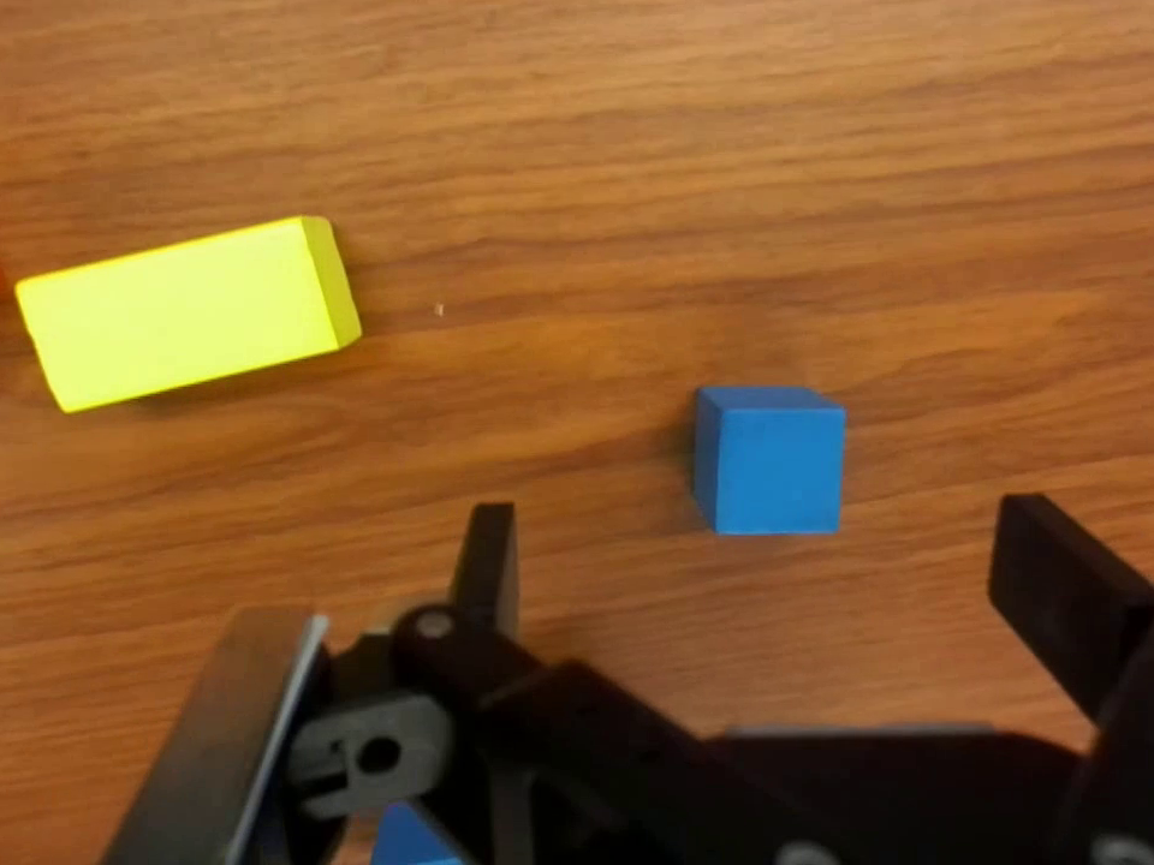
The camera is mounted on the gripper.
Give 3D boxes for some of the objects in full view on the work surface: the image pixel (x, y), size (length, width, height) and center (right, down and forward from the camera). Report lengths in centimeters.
1. blue block: [768, 460]; [3.0, 3.0, 3.5]; [4.2, 0.3, 20.7] cm

